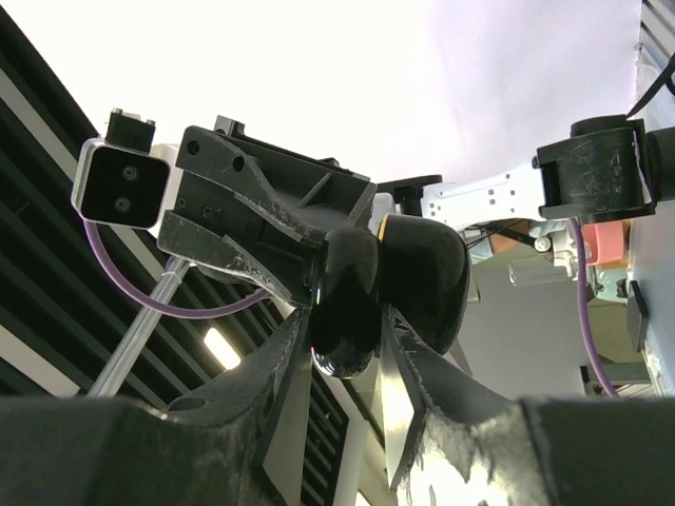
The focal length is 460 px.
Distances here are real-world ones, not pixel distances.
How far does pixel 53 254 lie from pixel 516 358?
226.2cm

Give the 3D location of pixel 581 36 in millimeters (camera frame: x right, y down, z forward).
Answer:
(331, -294, 607)

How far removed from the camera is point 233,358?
3.012 meters

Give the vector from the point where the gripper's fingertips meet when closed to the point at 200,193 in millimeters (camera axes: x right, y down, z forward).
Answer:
(-75, -51, 93)

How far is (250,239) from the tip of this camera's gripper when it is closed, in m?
0.100

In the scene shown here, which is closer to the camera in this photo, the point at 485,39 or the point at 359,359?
the point at 359,359

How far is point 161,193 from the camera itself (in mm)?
261

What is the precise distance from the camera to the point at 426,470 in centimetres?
6.0

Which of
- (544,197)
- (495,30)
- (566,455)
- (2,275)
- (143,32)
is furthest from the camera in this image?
(2,275)

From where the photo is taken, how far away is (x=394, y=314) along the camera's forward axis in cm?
13.0

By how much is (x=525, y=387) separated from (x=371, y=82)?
6.328 feet

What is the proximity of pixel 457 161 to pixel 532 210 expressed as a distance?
0.365 meters

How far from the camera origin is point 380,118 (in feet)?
2.443

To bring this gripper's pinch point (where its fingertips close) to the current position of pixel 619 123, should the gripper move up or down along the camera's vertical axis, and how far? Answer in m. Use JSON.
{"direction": "up", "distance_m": 0.128}

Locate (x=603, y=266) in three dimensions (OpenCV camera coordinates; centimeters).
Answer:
(49.7, 2.5, 83.4)

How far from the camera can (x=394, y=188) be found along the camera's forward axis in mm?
603

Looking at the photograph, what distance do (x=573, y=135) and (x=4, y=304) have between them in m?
2.314

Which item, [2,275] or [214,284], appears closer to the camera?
[2,275]

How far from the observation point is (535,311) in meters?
2.431

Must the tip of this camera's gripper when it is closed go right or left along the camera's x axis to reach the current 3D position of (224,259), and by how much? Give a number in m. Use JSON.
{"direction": "left", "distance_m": 0.054}

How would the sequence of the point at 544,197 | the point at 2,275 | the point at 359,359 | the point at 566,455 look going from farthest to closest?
the point at 2,275 > the point at 544,197 > the point at 359,359 > the point at 566,455

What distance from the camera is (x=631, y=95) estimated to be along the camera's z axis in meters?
0.646

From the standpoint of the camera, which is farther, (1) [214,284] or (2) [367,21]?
(1) [214,284]

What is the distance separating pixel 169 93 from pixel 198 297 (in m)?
2.180

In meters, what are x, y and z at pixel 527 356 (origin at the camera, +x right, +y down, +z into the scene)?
(0.964, 0.526, 2.271)

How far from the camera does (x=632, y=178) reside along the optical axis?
0.362 meters

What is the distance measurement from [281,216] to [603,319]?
2633mm
